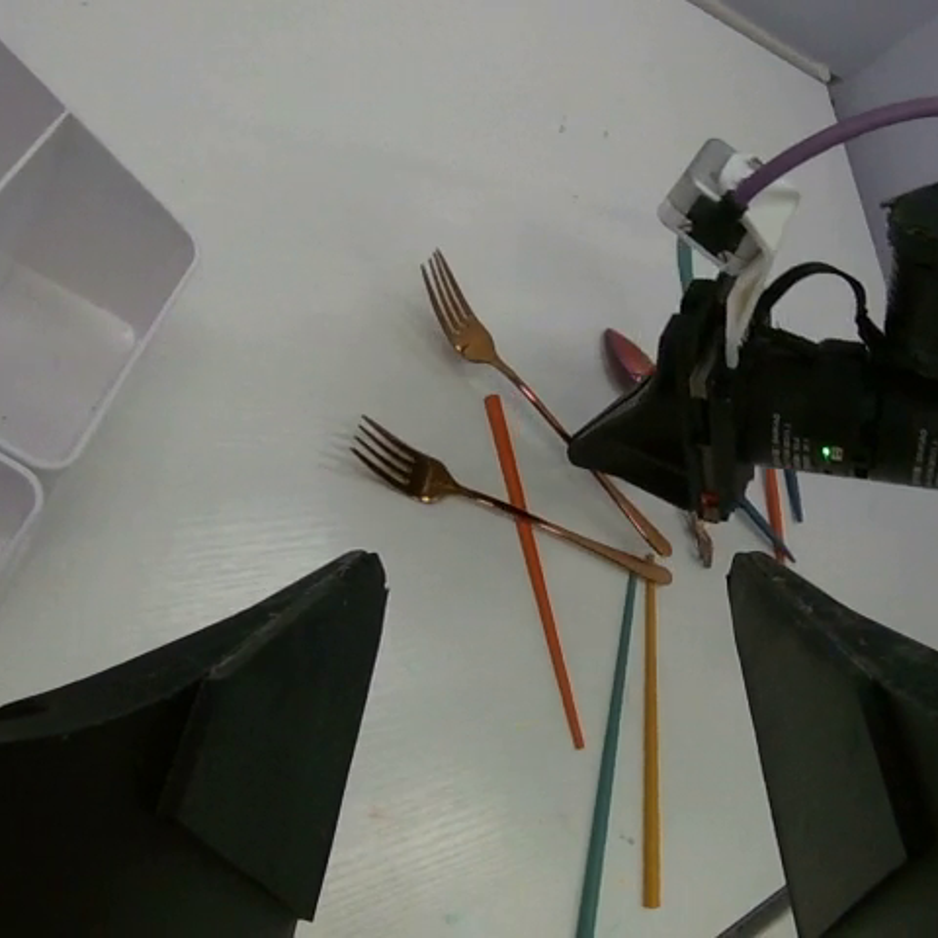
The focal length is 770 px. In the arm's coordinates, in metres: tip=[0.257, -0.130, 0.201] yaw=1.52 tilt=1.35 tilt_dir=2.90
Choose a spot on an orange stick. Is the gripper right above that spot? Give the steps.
Orange stick: at (497, 421)
Going straight down, the gripper lands at: (232, 676)
Error right in the image: about 0.110 m
Error up in the image: about 0.142 m
Image right, in the arm's axes = (cos(yaw), sin(yaw)) = (cos(1.52), sin(1.52)) = (0.051, 0.999)
Image up, in the arm's axes = (-sin(yaw), cos(yaw)) = (-0.999, 0.051)
Move = error right * image right + error up * image up = 0.110 * (0.051, 0.999) + 0.142 * (-0.999, 0.051) = (-0.136, 0.117) m
New position = tip + move = (0.257, -0.130) + (-0.136, 0.117) = (0.121, -0.013) m
Length of the move = sqrt((-0.136)^2 + 0.117^2) = 0.179 m
Lined up (within 0.02 m)? 0.179 >= 0.02, so no
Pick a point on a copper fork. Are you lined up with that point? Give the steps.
Copper fork: at (468, 333)
Going straight down, the gripper lands at: (232, 676)
Error right in the image: about 0.087 m
Error up in the image: about 0.185 m
Image right, in the arm's axes = (cos(yaw), sin(yaw)) = (cos(1.52), sin(1.52)) = (0.051, 0.999)
Image up, in the arm's axes = (-sin(yaw), cos(yaw)) = (-0.999, 0.051)
Move = error right * image right + error up * image up = 0.087 * (0.051, 0.999) + 0.185 * (-0.999, 0.051) = (-0.180, 0.096) m
New position = tip + move = (0.257, -0.130) + (-0.180, 0.096) = (0.077, -0.034) m
Length of the move = sqrt((-0.180)^2 + 0.096^2) = 0.204 m
Lined up (within 0.02 m)? 0.204 >= 0.02, so no
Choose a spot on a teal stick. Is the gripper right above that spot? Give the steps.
Teal stick: at (589, 903)
Going straight down, the gripper lands at: (232, 676)
Error right in the image: about 0.184 m
Error up in the image: about -0.091 m
Image right, in the arm's axes = (cos(yaw), sin(yaw)) = (cos(1.52), sin(1.52)) = (0.051, 0.999)
Image up, in the arm's axes = (-sin(yaw), cos(yaw)) = (-0.999, 0.051)
Move = error right * image right + error up * image up = 0.184 * (0.051, 0.999) + (-0.091) * (-0.999, 0.051) = (0.100, 0.179) m
New position = tip + move = (0.257, -0.130) + (0.100, 0.179) = (0.357, 0.049) m
Length of the move = sqrt(0.100^2 + 0.179^2) = 0.205 m
Lined up (within 0.02 m)? 0.205 >= 0.02, so no
